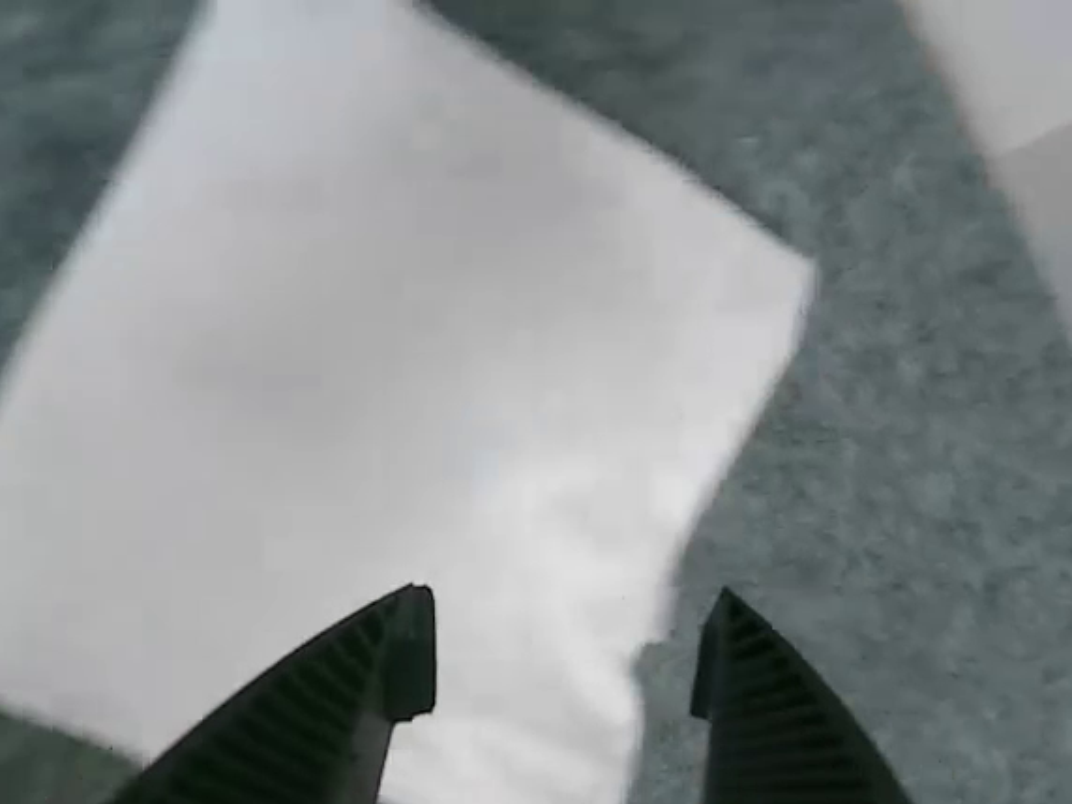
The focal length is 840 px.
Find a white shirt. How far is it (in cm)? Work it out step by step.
Position in the image: (362, 394)
Endpoints: (46, 296), (690, 533)
Size in pixels = √((690 - 46)² + (533 - 296)²) = 686 px
Physical size ≈ 16.5 cm
Depth = focal length · physical size / size in pixels = 840 · 16.5 / 686 = 20.2 cm
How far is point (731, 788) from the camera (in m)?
0.09
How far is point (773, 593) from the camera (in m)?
0.23
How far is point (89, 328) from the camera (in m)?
0.18
